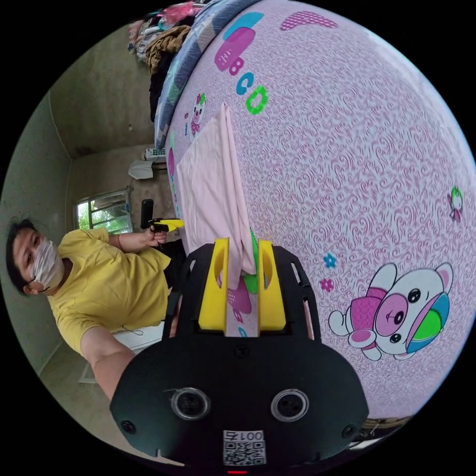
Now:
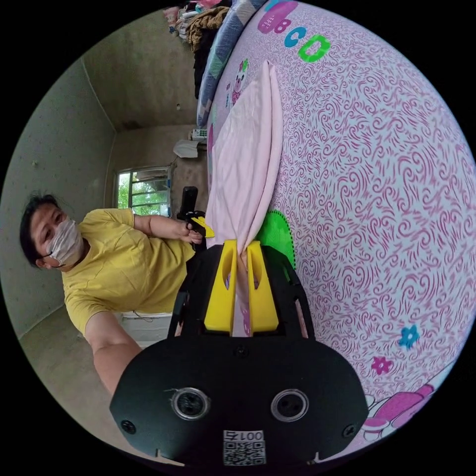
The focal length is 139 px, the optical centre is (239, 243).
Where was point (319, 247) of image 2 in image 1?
[291, 224]
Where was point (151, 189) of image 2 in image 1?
[111, 216]
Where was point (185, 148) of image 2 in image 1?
[139, 169]
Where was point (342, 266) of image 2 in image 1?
[309, 231]
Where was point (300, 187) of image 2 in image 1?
[270, 189]
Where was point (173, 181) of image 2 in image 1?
[131, 205]
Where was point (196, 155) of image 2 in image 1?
[151, 176]
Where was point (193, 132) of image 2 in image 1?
[146, 152]
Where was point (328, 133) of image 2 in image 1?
[286, 150]
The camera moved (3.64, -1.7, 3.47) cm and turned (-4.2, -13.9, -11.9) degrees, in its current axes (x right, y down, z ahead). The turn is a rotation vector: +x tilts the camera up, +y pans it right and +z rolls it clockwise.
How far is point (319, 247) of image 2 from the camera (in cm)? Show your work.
Same point in image 1: (291, 224)
Lens distortion: too large to triangulate
Estimated depth ~ 9.0 cm
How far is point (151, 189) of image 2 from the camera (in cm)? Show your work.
Same point in image 1: (111, 216)
Lens distortion: too large to triangulate
Estimated depth ~ 261.0 cm
